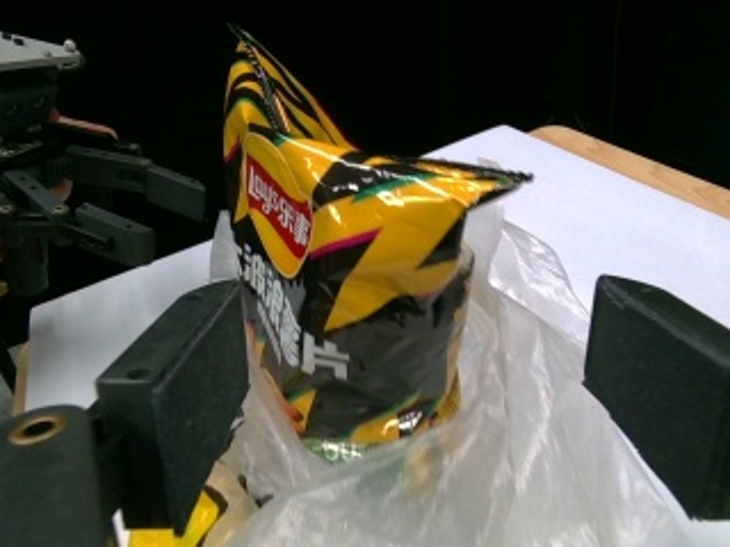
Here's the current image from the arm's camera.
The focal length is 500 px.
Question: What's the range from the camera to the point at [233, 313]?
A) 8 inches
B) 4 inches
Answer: B) 4 inches

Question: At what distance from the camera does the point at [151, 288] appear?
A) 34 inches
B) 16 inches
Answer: B) 16 inches

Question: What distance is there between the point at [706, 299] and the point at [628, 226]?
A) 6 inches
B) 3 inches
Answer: B) 3 inches

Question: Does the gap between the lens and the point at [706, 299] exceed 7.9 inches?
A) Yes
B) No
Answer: A) Yes

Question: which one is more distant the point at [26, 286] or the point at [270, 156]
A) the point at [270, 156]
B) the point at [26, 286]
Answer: B) the point at [26, 286]

